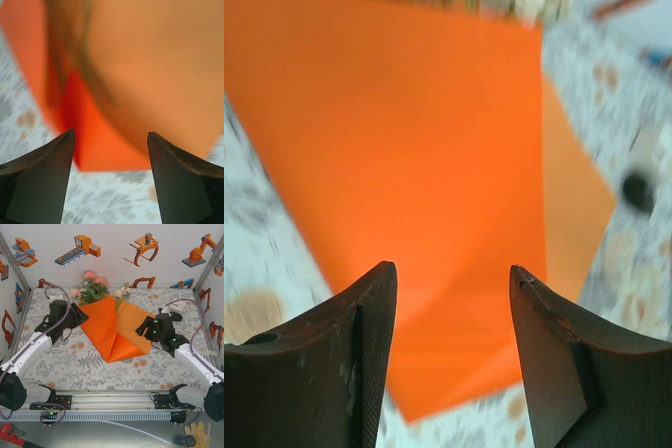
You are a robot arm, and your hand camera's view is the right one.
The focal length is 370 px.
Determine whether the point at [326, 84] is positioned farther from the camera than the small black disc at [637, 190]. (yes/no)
No
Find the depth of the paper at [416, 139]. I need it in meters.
The paper at [416, 139] lies at roughly 0.302 m from the camera.
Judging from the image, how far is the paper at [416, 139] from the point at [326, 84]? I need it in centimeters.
Straight-line distance, the paper at [416, 139] to the point at [326, 84]: 8.1 cm.
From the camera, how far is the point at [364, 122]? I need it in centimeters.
In camera coordinates, the point at [364, 122] has a depth of 29.2 cm.
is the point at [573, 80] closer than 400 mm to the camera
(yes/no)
No
